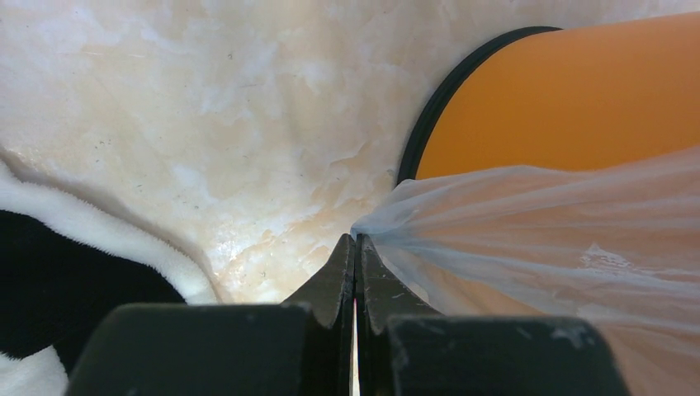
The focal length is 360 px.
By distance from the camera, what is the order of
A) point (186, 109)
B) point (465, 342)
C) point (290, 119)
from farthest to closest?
point (290, 119)
point (186, 109)
point (465, 342)

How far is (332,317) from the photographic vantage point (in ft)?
0.242

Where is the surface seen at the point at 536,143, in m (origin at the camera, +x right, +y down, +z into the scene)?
(0.082, -0.025, 0.162)

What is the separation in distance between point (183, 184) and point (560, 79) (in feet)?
0.638

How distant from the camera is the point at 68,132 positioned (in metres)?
0.160

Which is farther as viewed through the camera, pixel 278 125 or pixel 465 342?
pixel 278 125

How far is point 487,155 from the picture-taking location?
0.599ft

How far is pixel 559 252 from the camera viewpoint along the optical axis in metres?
0.150

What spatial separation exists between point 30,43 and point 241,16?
0.287 feet

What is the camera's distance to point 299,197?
0.697 ft

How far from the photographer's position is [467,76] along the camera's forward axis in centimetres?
22.8

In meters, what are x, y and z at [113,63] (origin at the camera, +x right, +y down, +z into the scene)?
(-0.110, -0.061, 0.160)

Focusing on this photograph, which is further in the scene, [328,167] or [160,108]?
[328,167]

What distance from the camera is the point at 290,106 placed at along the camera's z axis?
0.645 ft

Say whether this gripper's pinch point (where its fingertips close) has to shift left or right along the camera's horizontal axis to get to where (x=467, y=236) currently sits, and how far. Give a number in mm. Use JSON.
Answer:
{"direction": "right", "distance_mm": 52}

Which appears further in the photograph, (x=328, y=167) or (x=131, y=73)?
(x=328, y=167)

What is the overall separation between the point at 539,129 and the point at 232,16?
15.7 centimetres

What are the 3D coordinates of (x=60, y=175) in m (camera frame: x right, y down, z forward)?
(-0.137, -0.011, 0.163)

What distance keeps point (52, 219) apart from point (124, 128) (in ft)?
0.165

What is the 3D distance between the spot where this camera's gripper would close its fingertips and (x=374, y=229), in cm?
1.1

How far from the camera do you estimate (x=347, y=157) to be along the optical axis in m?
0.218

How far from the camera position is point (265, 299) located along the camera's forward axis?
22.2cm

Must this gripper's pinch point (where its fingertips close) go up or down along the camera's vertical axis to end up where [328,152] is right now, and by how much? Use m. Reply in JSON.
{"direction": "up", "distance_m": 0.047}

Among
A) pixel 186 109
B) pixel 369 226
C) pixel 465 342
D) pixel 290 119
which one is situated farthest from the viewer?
pixel 290 119

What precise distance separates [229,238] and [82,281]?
0.225 ft

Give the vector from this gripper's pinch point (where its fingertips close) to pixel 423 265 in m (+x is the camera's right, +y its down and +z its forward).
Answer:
(0.032, 0.013, 0.022)

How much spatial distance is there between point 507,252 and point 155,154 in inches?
6.93
